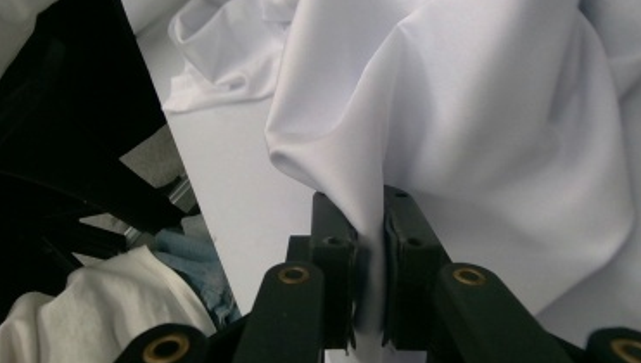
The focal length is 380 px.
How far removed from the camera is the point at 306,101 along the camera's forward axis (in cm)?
14.6

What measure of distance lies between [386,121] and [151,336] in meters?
0.094

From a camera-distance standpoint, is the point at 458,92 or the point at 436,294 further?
the point at 458,92

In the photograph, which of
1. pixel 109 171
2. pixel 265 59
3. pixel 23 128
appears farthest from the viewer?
pixel 109 171

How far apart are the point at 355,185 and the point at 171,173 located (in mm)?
1509

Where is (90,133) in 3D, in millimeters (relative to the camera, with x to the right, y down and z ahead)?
(-261, -54, 425)

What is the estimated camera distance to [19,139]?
1.240 ft

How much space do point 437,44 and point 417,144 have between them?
36 millimetres

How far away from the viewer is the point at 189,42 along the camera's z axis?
0.965 ft

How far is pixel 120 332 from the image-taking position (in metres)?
0.261

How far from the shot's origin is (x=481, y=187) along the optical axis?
13.1 centimetres

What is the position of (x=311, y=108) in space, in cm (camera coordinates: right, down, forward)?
(-0.3, -2.8, 14.6)

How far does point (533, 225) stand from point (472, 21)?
6.9cm

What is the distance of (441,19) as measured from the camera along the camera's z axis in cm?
13.4

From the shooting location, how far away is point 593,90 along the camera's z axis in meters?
0.121

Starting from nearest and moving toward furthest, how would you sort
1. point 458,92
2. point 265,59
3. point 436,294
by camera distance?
point 436,294, point 458,92, point 265,59

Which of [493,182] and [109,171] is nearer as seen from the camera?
[493,182]

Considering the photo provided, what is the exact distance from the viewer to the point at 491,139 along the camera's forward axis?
124 mm

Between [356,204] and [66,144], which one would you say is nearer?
[356,204]

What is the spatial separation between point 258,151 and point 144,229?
373mm

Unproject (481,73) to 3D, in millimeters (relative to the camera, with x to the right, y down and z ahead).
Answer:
(50, -34, 117)

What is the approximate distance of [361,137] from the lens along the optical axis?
0.374 ft

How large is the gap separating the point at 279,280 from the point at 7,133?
41.9cm
